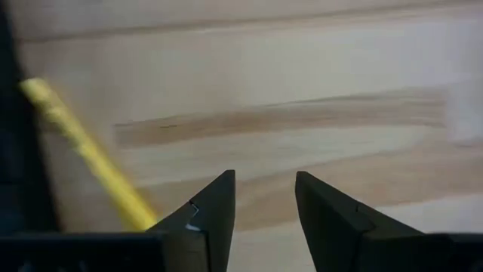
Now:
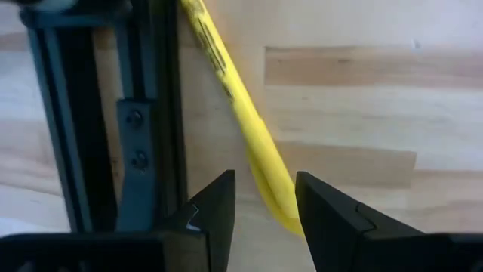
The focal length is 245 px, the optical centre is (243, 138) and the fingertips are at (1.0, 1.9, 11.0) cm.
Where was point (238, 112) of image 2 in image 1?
[98, 173]
